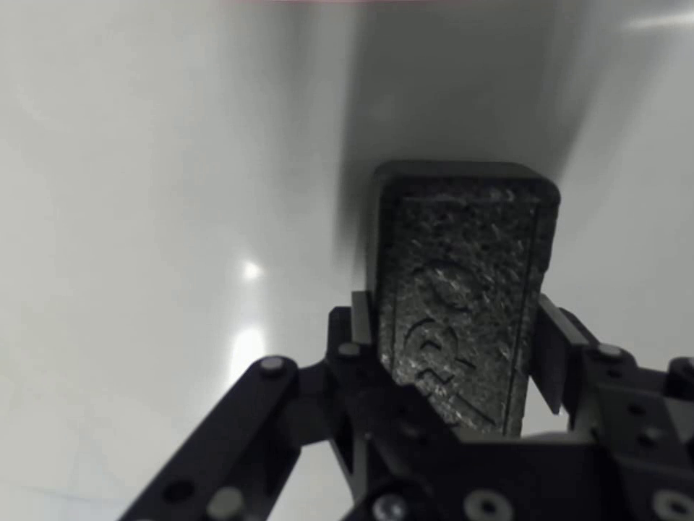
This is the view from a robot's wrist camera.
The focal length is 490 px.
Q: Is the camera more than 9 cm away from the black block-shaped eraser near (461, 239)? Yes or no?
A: Yes.
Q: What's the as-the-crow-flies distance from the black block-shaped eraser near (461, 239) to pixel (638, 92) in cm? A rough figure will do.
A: They're about 9 cm apart.
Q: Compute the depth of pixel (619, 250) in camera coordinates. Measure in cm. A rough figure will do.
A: Around 19 cm.
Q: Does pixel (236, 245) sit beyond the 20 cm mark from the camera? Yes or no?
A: No.
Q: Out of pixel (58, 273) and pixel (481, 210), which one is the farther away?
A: I'd go with pixel (58, 273).
